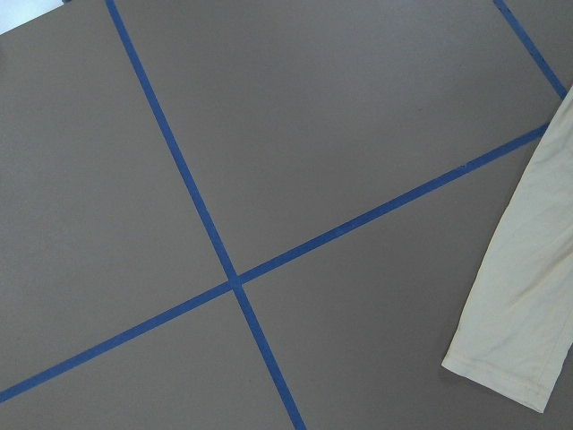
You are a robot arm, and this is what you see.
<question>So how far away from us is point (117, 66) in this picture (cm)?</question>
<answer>49 cm</answer>
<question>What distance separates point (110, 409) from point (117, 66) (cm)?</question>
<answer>37 cm</answer>
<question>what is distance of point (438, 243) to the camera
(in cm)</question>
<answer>42 cm</answer>
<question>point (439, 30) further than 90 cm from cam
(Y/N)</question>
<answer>N</answer>
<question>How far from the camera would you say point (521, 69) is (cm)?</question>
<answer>45 cm</answer>
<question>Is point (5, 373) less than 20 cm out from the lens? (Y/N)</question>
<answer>N</answer>
